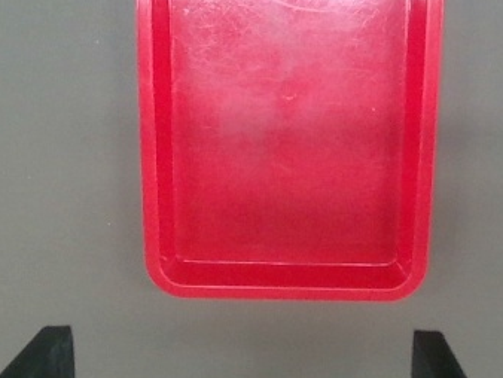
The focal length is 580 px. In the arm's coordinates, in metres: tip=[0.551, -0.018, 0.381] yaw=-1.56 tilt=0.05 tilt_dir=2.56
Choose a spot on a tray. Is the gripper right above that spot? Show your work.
Tray: pixel (290, 45)
Going straight down, the gripper lands at: (282, 133)
Gap right in the image ≈ 0.010 m
Gap up in the image ≈ 0.082 m
Image right, in the arm's axes = (cos(yaw), sin(yaw)) = (cos(-1.56), sin(-1.56)) = (0.011, -1.000)
Image up, in the arm's axes = (-sin(yaw), cos(yaw)) = (1.000, 0.011)
Move = gap right × image right + gap up × image up = 0.010 × (0.011, -1.000) + 0.082 × (1.000, 0.011) = (0.082, -0.009) m
New position = tip + move = (0.551, -0.018) + (0.082, -0.009) = (0.633, -0.027) m
Distance to move = √(0.082² + (-0.009)²) = 0.082 m
Lined up (within 0.02 m)? 0.082 ≥ 0.02, so no
